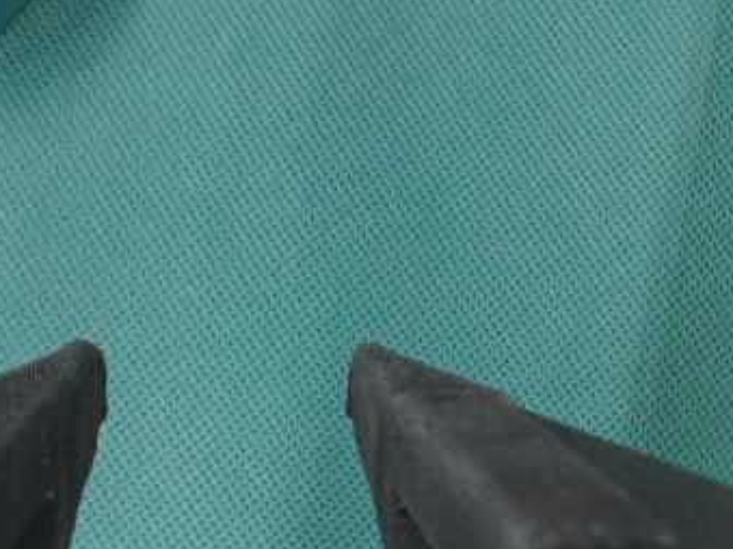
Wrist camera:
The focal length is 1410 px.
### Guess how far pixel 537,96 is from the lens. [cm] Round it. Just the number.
24

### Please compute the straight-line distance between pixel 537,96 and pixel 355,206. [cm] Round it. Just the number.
4

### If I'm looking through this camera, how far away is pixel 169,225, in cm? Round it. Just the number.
23

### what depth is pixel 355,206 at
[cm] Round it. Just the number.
23

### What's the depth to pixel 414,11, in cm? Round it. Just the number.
24

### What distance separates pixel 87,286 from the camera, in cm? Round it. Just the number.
22

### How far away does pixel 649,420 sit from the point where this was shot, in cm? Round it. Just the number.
24

